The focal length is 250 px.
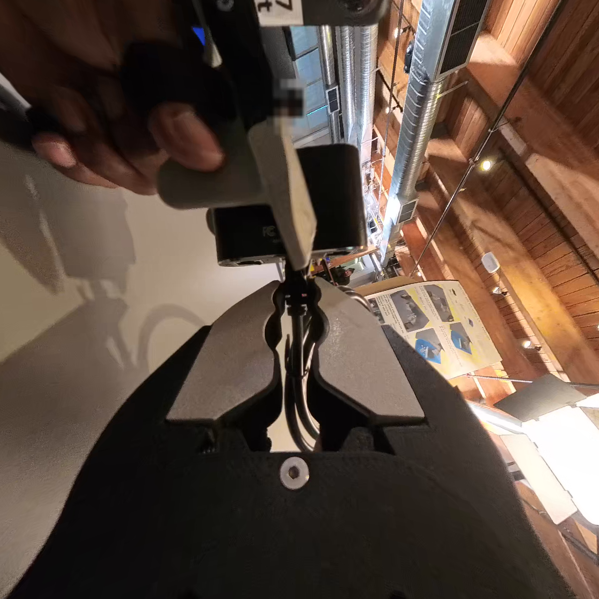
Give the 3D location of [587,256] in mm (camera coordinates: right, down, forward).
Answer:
(2864, -427, 2501)

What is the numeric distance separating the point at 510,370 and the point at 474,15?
14.186ft

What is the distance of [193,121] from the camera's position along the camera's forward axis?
0.09 m

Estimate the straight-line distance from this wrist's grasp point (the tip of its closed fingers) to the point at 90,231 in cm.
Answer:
12.6

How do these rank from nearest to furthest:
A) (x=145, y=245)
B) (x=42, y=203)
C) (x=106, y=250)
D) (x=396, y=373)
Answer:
(x=396, y=373) → (x=42, y=203) → (x=106, y=250) → (x=145, y=245)

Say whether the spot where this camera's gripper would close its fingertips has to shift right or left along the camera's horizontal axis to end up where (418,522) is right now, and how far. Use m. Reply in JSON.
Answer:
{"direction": "right", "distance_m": 0.022}

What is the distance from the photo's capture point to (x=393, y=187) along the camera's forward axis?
4.42 metres

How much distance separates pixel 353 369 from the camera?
7.7 cm

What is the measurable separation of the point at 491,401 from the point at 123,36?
660.7cm

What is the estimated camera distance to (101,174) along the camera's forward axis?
12.9cm

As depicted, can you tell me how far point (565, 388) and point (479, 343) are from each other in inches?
9.66

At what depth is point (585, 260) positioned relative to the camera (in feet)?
8.29

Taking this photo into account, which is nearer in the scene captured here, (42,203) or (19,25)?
(19,25)

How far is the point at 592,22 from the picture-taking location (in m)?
1.86

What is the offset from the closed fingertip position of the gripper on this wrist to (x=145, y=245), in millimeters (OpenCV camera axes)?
(-116, -33, 47)

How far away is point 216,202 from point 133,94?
0.148ft

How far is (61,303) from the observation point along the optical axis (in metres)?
0.12

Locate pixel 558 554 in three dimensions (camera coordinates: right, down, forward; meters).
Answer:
(4.615, 4.542, 4.476)

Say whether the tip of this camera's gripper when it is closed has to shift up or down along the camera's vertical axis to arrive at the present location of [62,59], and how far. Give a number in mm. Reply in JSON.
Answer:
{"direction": "up", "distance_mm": 94}

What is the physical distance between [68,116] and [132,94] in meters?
0.05

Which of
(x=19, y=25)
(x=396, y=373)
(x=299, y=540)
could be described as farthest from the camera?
(x=19, y=25)

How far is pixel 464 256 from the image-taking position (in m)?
4.51

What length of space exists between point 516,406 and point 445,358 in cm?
19.9

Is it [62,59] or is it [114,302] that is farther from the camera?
[114,302]

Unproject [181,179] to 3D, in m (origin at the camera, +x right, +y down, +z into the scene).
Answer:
(-0.049, -0.050, 0.104)

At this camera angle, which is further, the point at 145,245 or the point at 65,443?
the point at 145,245

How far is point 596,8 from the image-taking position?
1.82 meters
